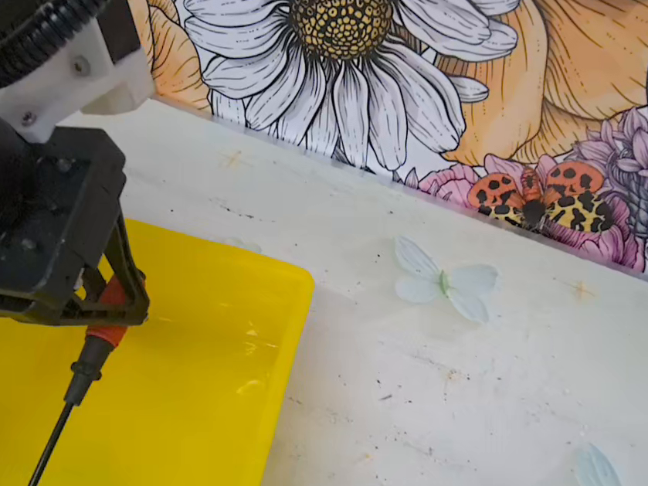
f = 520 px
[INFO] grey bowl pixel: not visible
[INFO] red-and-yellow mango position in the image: no red-and-yellow mango visible
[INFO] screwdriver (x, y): [79, 384]
